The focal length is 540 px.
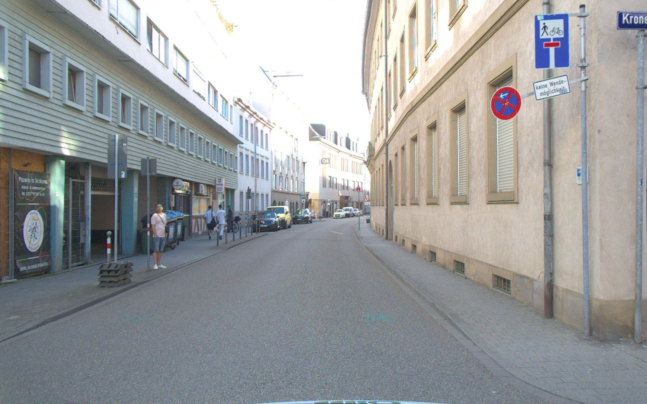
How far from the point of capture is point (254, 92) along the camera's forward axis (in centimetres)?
5817

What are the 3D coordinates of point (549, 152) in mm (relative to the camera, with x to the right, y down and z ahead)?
(3137, -624, 7738)

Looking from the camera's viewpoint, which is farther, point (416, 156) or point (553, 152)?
point (416, 156)

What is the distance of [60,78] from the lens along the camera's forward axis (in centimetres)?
1424

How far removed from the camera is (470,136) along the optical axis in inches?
471

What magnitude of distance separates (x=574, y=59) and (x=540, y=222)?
106 inches

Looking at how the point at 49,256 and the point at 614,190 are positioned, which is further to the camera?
the point at 49,256

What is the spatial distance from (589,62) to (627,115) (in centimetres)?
80

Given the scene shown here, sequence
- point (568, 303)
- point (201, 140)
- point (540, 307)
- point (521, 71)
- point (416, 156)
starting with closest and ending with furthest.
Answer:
1. point (568, 303)
2. point (540, 307)
3. point (521, 71)
4. point (416, 156)
5. point (201, 140)

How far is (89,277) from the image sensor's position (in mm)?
13440

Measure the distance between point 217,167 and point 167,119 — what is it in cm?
1106

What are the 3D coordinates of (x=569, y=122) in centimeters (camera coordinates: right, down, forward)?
(328, -99, 741)

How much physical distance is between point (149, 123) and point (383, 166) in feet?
48.3

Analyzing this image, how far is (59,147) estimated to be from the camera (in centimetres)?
1414

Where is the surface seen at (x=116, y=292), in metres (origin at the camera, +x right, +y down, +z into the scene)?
(-4.07, 1.71, 10.42)

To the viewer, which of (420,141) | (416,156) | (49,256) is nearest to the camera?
(49,256)

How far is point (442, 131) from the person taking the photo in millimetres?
14581

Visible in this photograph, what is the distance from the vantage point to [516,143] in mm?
9236

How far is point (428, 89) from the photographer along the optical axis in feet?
52.6

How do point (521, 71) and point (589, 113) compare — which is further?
point (521, 71)

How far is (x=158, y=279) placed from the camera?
42.9ft

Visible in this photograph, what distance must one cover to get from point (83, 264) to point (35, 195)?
11.4 ft

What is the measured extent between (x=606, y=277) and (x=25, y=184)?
41.5ft
